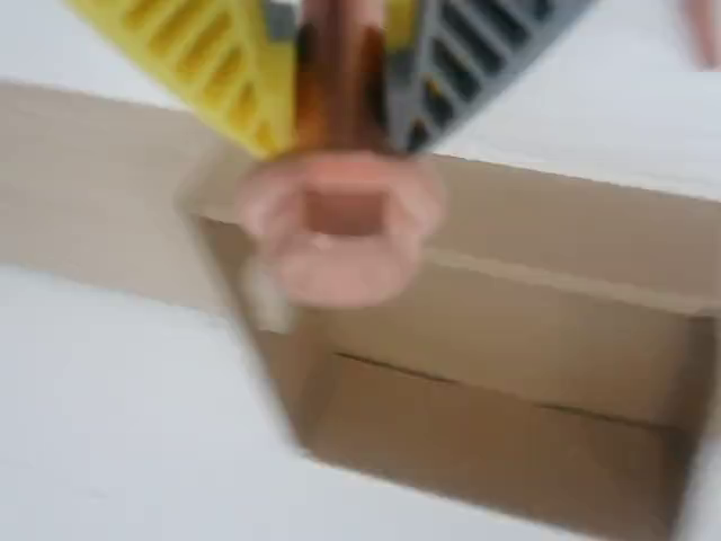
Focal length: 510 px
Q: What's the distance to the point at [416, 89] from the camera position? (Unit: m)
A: approx. 0.077 meters
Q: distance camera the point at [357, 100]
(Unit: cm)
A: approx. 8.6 centimeters
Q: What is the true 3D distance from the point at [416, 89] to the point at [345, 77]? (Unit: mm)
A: approx. 15 millimeters
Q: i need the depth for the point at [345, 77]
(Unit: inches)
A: approx. 3.4 inches
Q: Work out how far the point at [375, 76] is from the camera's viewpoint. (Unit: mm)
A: approx. 88 millimeters
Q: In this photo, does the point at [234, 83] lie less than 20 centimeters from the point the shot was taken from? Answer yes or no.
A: yes
